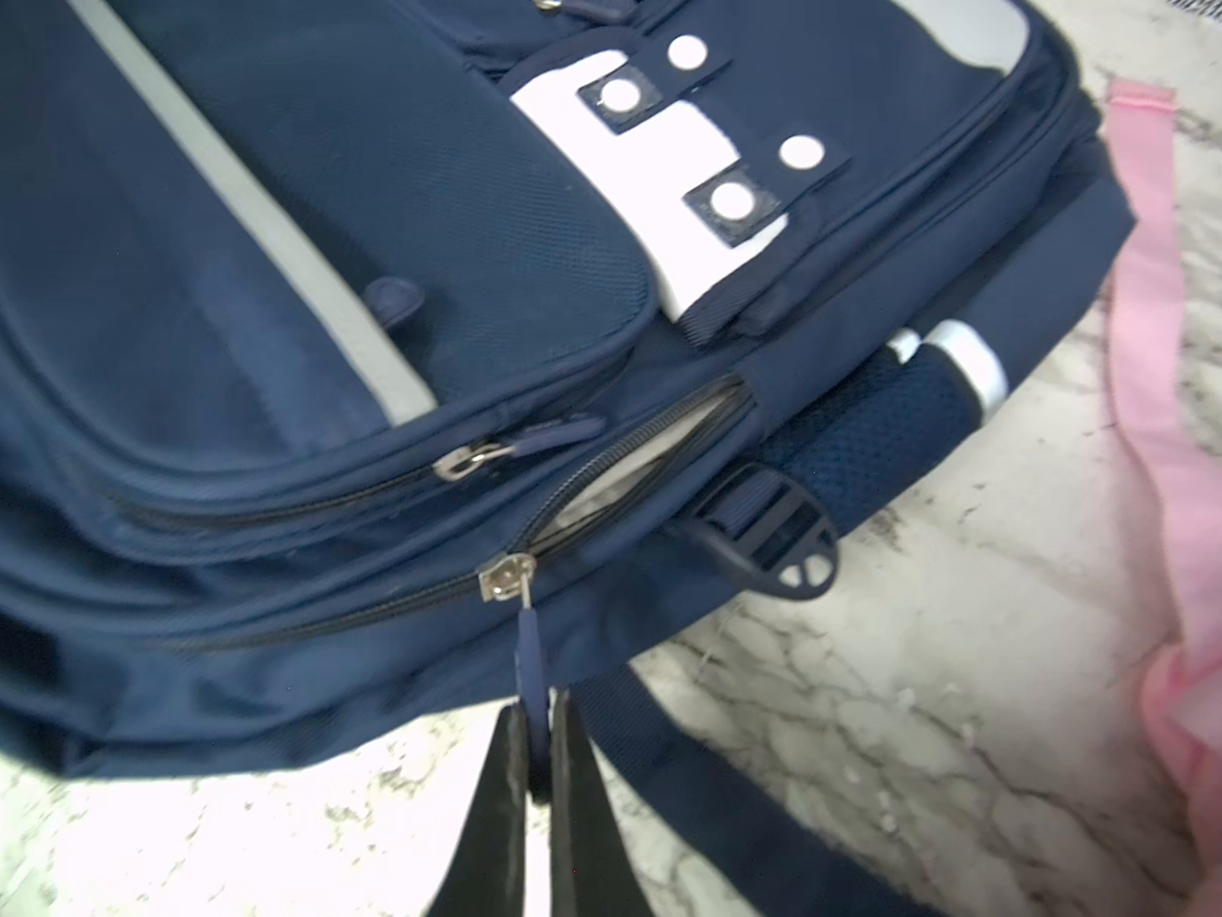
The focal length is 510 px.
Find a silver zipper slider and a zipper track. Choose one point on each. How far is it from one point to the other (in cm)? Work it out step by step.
Silver zipper slider: at (506, 578), depth ≈ 11.5 cm
Zipper track: at (440, 594), depth ≈ 12.3 cm
Offset across the image ≈ 1.7 cm
Depth offset = 12.3 − 11.5 = 0.8 cm
Straight-line distance = √(offset across the image² + depth offset²) = √(1.7² + 0.8²) = 1.9 cm
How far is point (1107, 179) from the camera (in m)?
0.194
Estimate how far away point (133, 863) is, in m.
0.158
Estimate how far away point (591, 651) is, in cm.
15.1
